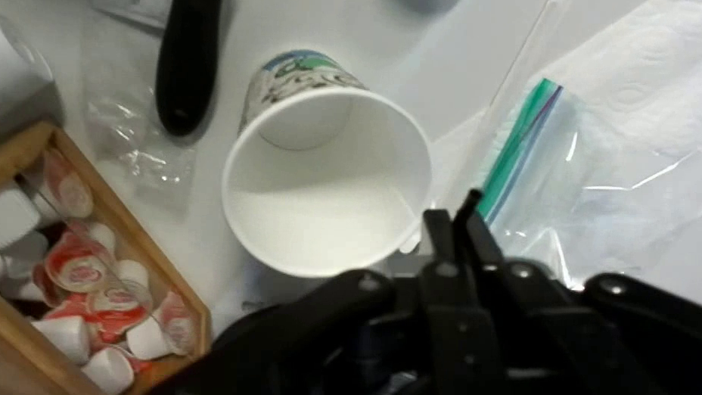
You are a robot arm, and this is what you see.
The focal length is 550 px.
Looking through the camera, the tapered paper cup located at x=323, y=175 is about 31 centimetres away.
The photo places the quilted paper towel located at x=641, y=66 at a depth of 36 centimetres.
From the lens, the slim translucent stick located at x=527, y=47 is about 33 centimetres away.
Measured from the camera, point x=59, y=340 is 30 centimetres away.
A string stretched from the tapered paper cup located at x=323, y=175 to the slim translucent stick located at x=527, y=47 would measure 15 centimetres.
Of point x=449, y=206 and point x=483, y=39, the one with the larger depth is point x=449, y=206.
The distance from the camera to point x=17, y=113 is 29 centimetres.
